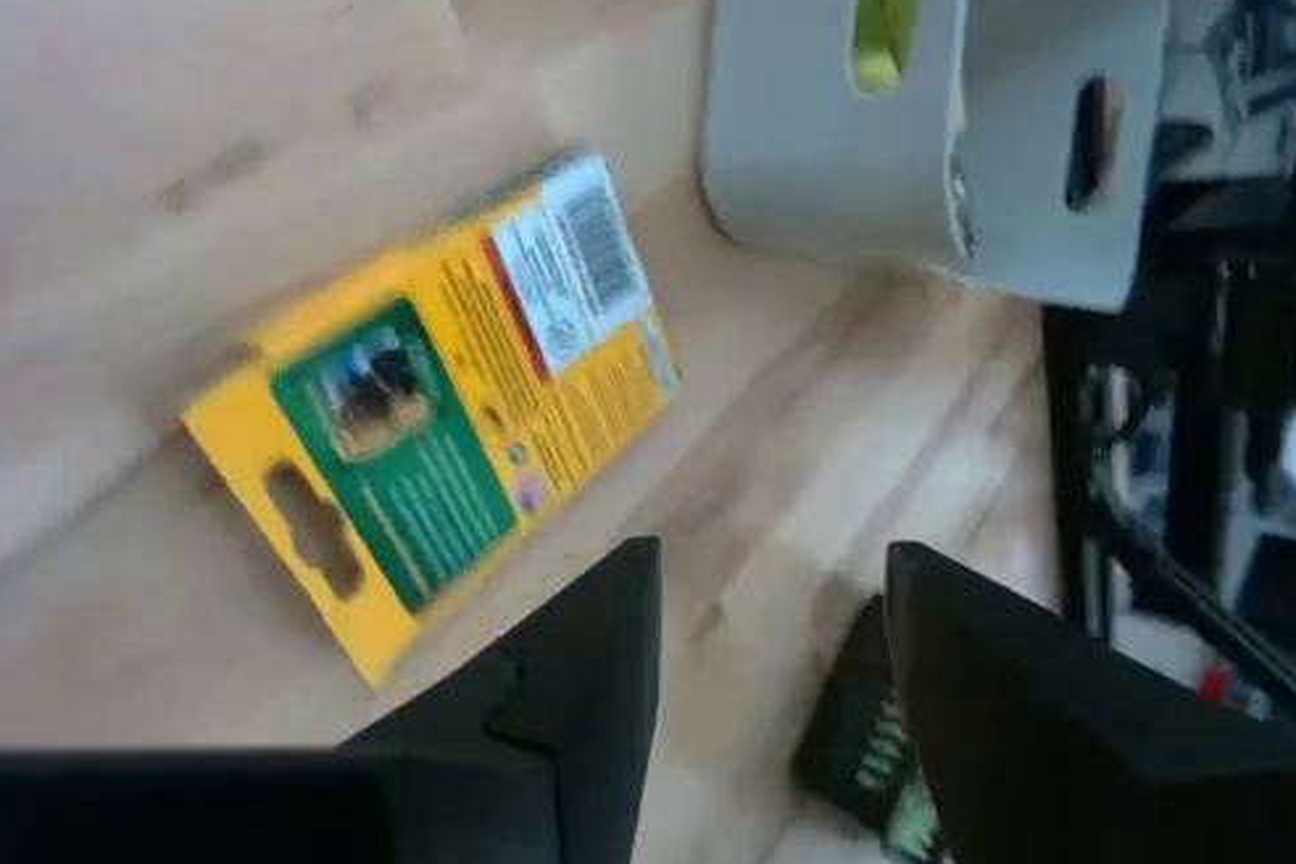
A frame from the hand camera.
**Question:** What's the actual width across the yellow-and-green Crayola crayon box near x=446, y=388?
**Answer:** 7.2 cm

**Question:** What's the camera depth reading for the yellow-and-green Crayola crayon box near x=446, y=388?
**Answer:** 18.2 cm

